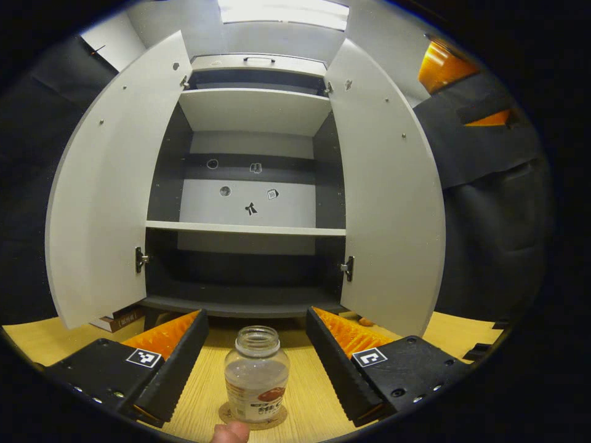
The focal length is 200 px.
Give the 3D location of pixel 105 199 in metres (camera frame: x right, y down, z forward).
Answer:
(-0.265, -0.039, 0.184)

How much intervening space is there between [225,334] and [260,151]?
0.67 metres

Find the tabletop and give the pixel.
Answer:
[308, 400]

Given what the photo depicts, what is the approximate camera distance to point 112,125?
0.514 ft

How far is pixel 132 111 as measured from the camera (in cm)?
19.5

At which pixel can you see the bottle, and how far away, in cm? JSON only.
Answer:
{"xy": [256, 373], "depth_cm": 11.5}

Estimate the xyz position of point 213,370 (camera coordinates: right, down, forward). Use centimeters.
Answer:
(-15.1, 35.4, 27.2)

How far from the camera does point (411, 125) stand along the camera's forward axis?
21.7cm

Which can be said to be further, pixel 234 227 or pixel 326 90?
pixel 326 90

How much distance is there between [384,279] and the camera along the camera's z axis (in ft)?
0.97

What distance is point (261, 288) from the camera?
55.2 centimetres

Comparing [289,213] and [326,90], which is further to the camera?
[289,213]

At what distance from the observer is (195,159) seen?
1.949ft

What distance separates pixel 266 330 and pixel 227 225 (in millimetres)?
260

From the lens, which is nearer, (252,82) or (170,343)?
(170,343)

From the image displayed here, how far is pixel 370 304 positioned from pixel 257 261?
391 mm

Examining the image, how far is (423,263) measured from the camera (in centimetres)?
21.7

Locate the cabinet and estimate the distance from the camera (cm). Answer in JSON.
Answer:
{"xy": [246, 185], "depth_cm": 63.6}

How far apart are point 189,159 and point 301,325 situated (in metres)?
0.73

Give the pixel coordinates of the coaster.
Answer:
[267,424]

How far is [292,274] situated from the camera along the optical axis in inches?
25.11
